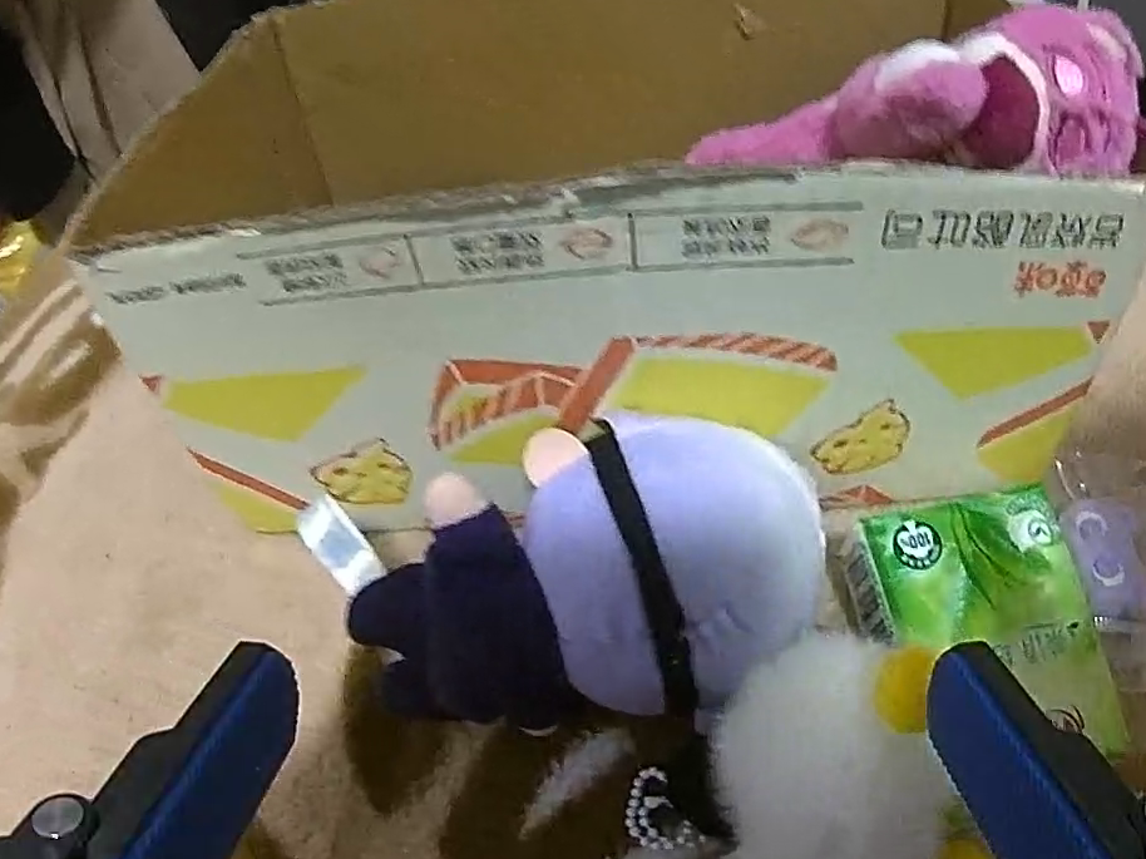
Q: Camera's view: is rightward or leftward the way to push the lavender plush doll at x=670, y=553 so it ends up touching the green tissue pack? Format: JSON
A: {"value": "rightward"}
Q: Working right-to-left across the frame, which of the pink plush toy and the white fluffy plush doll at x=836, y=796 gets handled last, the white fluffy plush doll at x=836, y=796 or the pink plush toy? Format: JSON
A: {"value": "the white fluffy plush doll"}
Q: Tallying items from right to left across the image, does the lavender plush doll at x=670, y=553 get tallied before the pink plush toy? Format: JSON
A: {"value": "no"}
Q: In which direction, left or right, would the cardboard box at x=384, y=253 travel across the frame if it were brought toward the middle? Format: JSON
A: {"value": "right"}
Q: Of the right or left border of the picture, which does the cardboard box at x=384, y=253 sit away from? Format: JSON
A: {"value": "right"}
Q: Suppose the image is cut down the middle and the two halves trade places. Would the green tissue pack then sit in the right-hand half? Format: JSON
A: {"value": "no"}
